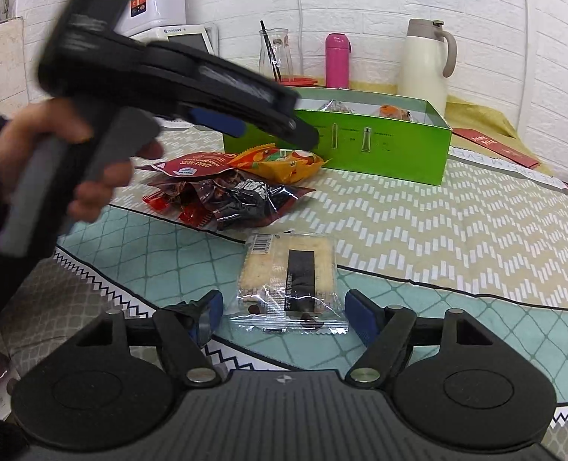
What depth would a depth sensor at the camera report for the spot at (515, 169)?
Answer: 0.340 m
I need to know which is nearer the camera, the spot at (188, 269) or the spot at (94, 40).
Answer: the spot at (94, 40)
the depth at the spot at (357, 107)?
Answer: 0.454 m
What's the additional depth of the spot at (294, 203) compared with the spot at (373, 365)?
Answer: 0.202 m
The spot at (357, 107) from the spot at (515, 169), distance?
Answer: 0.305 m
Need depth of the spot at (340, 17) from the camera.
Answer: 0.608 m
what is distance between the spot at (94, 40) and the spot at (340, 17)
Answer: 0.781 m
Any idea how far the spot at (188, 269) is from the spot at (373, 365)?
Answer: 0.163 m
